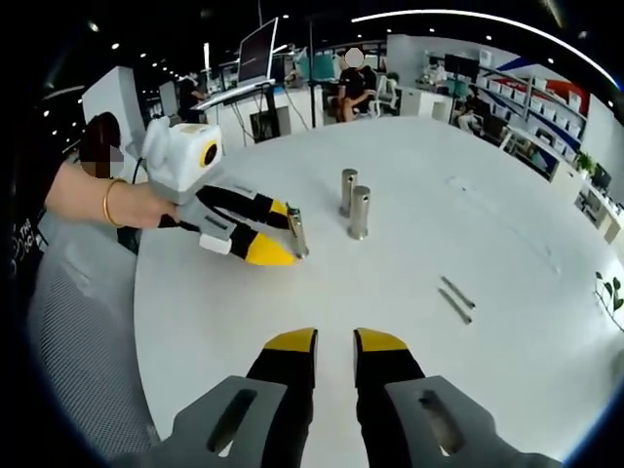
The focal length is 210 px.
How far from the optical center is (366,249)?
0.241 metres

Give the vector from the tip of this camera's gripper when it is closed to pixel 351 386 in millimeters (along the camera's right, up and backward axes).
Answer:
(18, -59, -12)

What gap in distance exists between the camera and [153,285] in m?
0.207

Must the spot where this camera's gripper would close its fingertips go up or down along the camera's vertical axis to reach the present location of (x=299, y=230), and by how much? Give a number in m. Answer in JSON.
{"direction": "up", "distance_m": 0.070}

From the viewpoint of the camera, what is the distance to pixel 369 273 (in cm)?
21.7

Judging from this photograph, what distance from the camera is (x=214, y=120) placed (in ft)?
4.860

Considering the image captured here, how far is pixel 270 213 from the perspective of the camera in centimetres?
22.4

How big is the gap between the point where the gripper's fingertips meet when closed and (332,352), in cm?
5.1

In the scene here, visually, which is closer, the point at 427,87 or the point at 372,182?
the point at 372,182

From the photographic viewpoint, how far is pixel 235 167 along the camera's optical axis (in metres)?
0.426

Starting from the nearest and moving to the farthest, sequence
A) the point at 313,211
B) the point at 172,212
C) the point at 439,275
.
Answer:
the point at 172,212
the point at 439,275
the point at 313,211

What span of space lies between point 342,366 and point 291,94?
212.9cm

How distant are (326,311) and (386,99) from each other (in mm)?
3708

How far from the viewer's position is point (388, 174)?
0.368 m

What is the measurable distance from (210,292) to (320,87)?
214.6 cm

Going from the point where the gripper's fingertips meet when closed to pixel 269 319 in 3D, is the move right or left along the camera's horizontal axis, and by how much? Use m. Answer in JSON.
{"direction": "left", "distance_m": 0.057}

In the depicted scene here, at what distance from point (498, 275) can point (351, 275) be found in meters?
0.199

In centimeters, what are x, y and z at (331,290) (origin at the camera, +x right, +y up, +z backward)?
(0.7, -5.2, -20.5)

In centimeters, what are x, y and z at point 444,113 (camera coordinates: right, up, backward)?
(205.3, 215.6, -265.4)

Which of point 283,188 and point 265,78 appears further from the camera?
point 265,78

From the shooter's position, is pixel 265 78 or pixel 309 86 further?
pixel 309 86

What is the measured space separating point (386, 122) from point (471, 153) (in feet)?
1.089

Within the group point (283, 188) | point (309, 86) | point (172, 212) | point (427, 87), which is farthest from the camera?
point (427, 87)

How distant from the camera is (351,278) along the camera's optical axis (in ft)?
0.703

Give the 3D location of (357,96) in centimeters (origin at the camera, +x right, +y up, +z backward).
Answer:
(34.1, 150.1, -179.0)

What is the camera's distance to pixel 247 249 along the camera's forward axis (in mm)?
186

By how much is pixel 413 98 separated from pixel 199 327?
3529 mm
